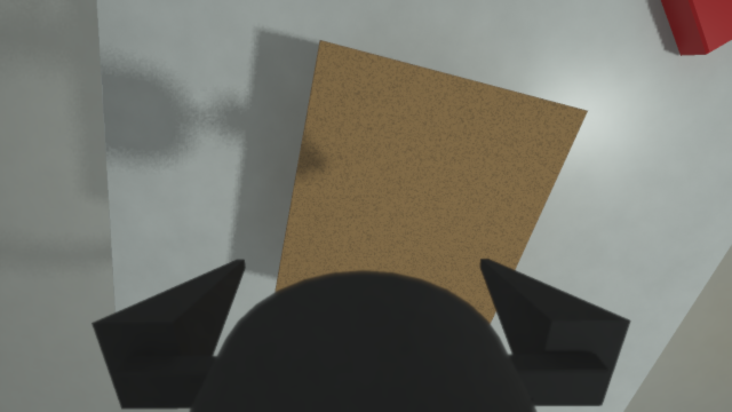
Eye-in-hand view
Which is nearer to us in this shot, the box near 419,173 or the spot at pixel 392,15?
It looks like the box near 419,173 is nearer.

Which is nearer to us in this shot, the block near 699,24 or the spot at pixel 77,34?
It looks like the block near 699,24 is nearer.

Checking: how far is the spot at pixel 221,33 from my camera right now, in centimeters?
About 29.0 centimeters.

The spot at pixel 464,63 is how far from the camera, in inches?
Estimated at 11.4 inches.

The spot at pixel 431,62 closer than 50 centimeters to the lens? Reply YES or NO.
YES.

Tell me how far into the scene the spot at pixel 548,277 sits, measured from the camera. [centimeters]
I'd estimate 35.6 centimeters.

